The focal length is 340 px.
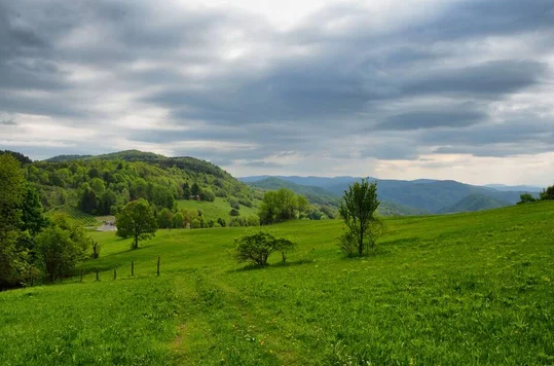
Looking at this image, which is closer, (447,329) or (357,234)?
(447,329)

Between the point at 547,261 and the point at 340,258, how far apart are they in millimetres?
22412

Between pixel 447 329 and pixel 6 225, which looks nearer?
pixel 447 329

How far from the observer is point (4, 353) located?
579 inches

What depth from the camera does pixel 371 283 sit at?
970 inches

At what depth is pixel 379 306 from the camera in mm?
18266

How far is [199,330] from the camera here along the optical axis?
57.0 ft

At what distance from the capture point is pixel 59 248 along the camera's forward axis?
63.2 meters

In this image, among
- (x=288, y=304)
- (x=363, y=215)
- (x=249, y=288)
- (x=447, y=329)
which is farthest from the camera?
(x=363, y=215)

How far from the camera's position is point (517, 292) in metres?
17.9

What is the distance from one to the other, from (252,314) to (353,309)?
5762mm

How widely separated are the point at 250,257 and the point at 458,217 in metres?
50.9

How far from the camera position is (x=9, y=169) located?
4663 cm

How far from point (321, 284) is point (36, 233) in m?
63.4

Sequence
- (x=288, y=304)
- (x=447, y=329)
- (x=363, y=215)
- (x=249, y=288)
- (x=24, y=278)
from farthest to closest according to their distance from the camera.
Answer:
(x=24, y=278)
(x=363, y=215)
(x=249, y=288)
(x=288, y=304)
(x=447, y=329)

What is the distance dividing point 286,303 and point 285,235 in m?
28.0

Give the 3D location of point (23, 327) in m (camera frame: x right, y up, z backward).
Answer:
(-14.94, -8.51, -19.97)

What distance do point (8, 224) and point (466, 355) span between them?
57.4 meters

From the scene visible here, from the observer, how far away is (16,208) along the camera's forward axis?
57.4 metres

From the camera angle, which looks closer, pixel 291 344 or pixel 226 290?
pixel 291 344

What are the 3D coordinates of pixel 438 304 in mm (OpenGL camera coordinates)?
(8046, -6086, -17439)

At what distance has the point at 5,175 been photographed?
152 ft

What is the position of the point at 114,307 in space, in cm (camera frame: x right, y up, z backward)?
(-1131, -872, -2378)
